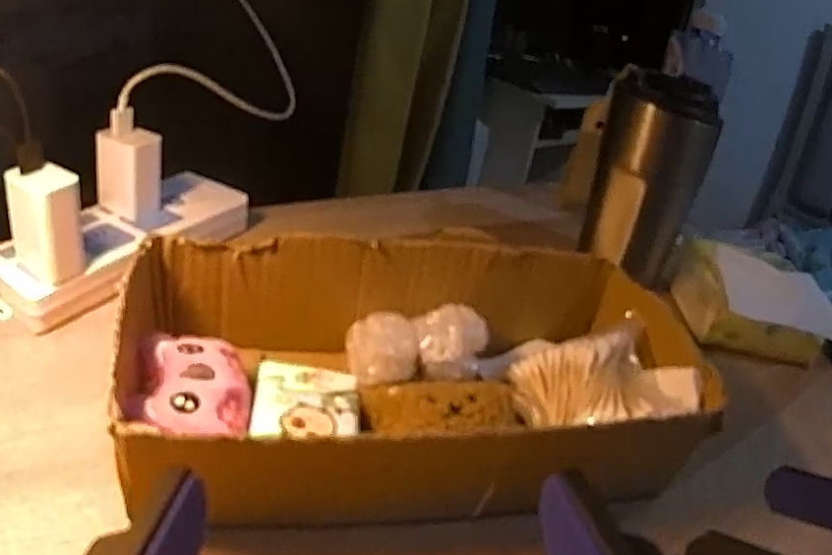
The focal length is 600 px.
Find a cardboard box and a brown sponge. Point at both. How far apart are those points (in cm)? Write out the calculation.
Cardboard box: pixel (287, 298), depth: about 30.4 cm
Brown sponge: pixel (413, 408), depth: about 26.1 cm
Offset in the image plane: about 7.9 cm
Depth offset = 30.4 - 26.1 = 4.3 cm
Straight-line distance = sqrt(offset in the image plane^2 + depth offset^2) = sqrt(7.9^2 + 4.3^2) = 9.0 cm
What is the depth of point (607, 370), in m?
0.275
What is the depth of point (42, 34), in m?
0.587
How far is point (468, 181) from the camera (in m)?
1.271
